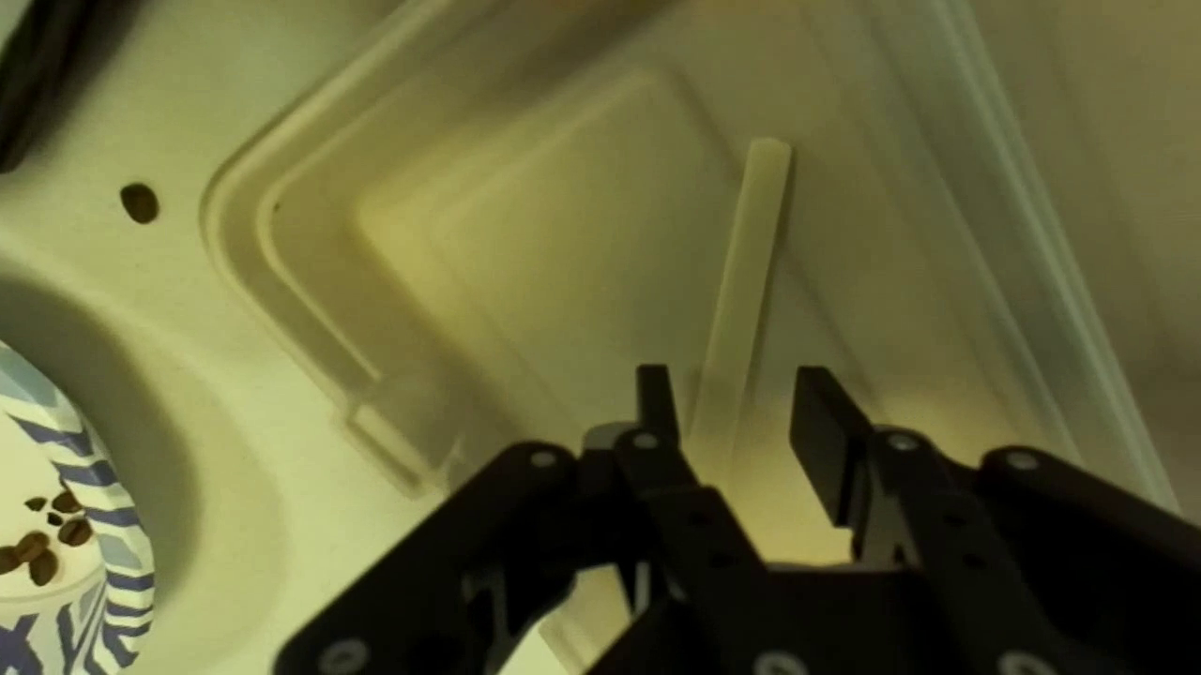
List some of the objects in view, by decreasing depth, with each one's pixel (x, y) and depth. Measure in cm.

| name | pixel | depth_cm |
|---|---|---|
| brown coffee bean | [43, 568] | 21.9 |
| brown coffee bean | [33, 544] | 21.4 |
| brown coffee bean | [77, 532] | 21.4 |
| patterned paper bowl | [94, 615] | 20.3 |
| white stick | [730, 350] | 18.7 |
| clear plastic container | [474, 234] | 18.0 |
| brown coffee bean | [140, 202] | 17.9 |
| black plastic object | [37, 59] | 14.2 |

